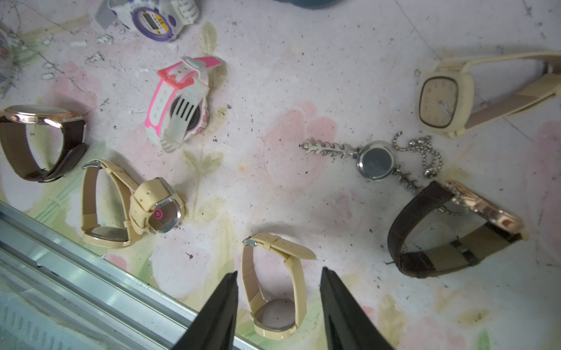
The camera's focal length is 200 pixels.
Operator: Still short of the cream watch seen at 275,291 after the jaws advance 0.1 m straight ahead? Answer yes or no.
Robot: no
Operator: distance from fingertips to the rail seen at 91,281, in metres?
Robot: approximately 0.227 m
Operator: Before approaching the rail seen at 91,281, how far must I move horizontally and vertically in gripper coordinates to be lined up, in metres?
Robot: left: 0.193 m; down: 0.097 m
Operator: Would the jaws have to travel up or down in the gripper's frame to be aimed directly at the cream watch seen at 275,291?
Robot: down
